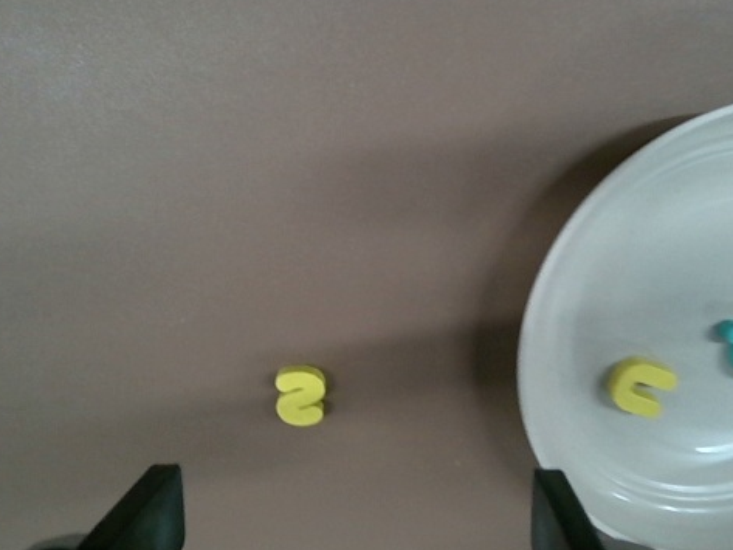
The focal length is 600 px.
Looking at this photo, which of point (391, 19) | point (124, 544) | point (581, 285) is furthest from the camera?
point (581, 285)

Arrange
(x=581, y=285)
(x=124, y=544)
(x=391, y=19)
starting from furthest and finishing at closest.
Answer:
(x=581, y=285) > (x=391, y=19) > (x=124, y=544)

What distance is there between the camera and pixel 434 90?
0.224m

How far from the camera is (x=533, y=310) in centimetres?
22.3

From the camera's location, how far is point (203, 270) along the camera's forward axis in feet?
0.797

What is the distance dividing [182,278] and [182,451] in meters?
0.078

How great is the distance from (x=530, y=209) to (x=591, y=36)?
0.069 meters

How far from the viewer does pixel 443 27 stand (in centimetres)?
21.8

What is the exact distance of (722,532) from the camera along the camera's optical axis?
0.852ft

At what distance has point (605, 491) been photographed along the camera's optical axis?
0.838 feet

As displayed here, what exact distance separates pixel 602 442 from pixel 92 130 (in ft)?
0.799

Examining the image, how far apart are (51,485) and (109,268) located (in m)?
0.104

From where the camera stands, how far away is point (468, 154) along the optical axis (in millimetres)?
231

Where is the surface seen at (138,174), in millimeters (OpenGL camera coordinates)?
(-87, 38, -233)

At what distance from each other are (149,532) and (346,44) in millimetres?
170

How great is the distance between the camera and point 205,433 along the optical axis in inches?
10.33

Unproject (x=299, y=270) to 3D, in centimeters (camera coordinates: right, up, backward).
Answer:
(-2.6, 0.2, -24.3)

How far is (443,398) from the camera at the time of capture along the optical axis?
0.258 meters

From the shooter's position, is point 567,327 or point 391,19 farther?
point 567,327

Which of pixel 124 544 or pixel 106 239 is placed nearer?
pixel 124 544

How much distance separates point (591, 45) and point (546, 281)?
9.1cm

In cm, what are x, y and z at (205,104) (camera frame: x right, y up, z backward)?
(-6.0, 6.4, -22.6)

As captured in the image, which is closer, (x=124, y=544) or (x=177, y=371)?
(x=124, y=544)
